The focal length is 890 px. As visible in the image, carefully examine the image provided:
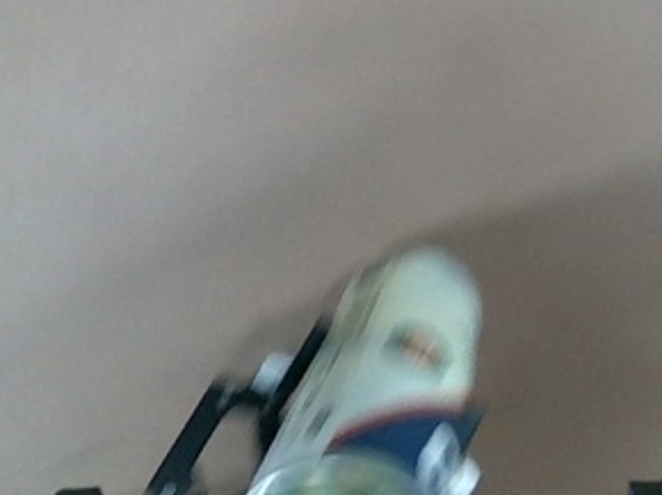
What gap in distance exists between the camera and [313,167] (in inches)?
18.79

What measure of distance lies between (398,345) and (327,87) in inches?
6.01

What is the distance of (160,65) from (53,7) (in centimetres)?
6.4

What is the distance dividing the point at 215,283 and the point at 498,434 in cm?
18.4

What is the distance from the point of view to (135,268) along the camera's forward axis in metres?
0.523

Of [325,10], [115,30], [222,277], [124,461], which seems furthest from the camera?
[124,461]

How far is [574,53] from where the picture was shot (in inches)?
16.72

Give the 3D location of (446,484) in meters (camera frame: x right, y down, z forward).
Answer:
(0.041, 0.083, 0.316)

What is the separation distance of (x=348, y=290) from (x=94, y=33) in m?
0.192

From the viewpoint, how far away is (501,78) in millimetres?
438

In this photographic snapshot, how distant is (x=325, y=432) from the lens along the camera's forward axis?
1.048 feet

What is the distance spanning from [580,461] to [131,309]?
275mm

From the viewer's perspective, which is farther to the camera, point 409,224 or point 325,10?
point 409,224

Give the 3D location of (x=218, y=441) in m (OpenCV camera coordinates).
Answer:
(-0.065, 0.113, 0.542)

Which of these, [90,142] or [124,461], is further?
[124,461]

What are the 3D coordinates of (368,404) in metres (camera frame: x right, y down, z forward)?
(0.015, 0.057, 0.331)

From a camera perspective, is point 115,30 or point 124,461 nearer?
point 115,30

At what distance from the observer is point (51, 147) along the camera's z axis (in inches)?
19.93

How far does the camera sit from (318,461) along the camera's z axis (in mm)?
303

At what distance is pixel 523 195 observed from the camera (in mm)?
457

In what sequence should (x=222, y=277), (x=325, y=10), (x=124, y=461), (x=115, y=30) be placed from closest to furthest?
(x=325, y=10) < (x=115, y=30) < (x=222, y=277) < (x=124, y=461)

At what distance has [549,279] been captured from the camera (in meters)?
0.471

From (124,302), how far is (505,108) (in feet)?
0.816
